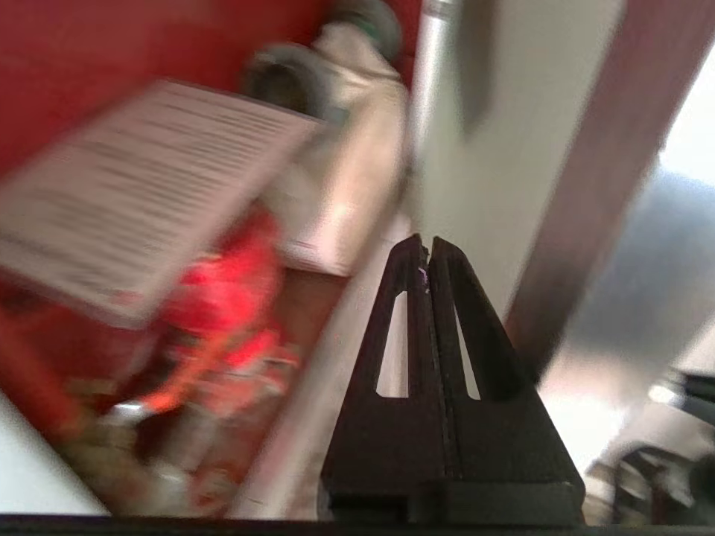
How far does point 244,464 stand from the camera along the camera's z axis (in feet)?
1.531

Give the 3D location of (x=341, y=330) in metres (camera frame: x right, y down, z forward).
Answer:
(-0.018, 0.073, 0.567)

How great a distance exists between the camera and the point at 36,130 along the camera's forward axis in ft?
1.017

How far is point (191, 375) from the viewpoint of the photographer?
387 mm

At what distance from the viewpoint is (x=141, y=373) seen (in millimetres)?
381

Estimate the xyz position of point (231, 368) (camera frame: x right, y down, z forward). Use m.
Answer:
(-0.106, 0.085, 0.415)

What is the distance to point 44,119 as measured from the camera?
0.313 meters

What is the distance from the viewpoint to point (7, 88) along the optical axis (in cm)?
28.8

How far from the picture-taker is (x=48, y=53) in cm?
30.3

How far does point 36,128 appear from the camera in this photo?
0.310m

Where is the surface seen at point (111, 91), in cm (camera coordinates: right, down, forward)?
(-17.1, -12.4, 34.8)

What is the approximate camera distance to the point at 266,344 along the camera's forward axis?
1.432ft

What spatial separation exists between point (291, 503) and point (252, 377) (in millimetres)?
127

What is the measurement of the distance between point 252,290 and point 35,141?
17.1 cm
